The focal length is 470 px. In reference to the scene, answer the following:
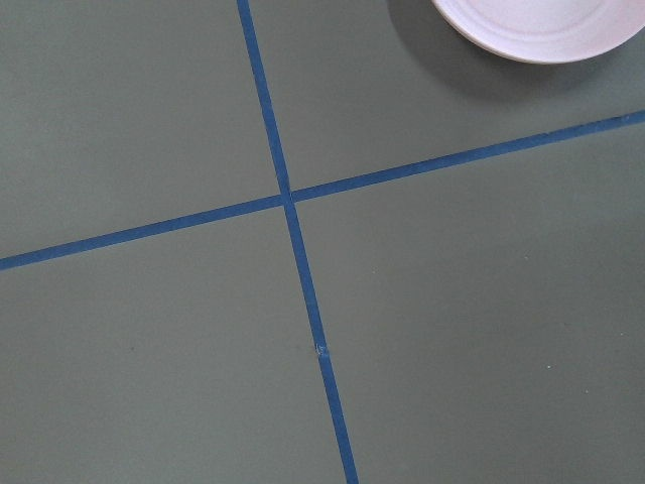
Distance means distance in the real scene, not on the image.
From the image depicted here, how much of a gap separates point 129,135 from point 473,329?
1.129 ft

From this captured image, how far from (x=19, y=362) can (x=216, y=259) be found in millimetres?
193

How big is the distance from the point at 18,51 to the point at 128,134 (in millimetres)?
127

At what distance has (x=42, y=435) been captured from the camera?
1.327 feet

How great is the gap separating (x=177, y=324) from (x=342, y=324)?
0.467 ft

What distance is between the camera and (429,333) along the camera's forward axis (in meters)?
0.40

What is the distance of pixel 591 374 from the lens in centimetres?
40.1

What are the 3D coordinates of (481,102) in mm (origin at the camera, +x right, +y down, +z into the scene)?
(138, -125, 410)

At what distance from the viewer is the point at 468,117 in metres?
0.41

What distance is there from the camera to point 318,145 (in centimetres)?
41.1

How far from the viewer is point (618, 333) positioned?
402mm

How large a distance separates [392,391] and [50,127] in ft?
1.24

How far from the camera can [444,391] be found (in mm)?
402

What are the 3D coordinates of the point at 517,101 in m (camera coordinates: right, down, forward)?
(0.170, -0.126, 0.410)

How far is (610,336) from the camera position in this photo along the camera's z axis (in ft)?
1.32

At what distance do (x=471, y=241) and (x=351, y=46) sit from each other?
20.1cm

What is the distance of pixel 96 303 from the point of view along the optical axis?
1.338 feet

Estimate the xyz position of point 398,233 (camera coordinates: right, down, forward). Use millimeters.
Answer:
(66, -10, 407)
